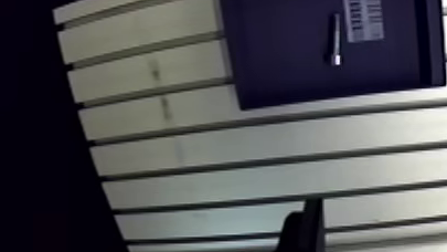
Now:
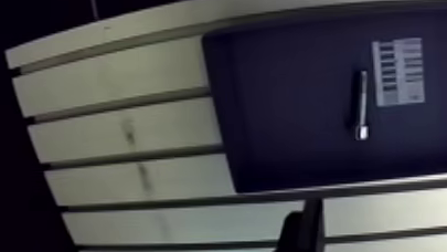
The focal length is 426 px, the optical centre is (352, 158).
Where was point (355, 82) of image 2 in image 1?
[331, 23]
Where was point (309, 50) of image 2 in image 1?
[297, 0]
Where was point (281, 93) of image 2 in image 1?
[277, 33]
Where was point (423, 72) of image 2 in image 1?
[381, 15]
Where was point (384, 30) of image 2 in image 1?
out of view
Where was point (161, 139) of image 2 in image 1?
[181, 75]
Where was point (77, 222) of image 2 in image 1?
[103, 154]
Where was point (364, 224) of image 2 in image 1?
[342, 142]
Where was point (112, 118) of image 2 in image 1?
[141, 60]
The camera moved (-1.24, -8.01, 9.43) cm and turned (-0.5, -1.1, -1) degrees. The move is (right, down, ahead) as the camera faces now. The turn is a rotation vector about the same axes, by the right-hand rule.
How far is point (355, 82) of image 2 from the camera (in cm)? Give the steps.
In image 1: (331, 23)
Lens distortion: too large to triangulate
Depth ≈ 31.0 cm
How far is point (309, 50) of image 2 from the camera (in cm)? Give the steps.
In image 1: (297, 0)
Lens distortion: too large to triangulate
Depth ≈ 29.8 cm
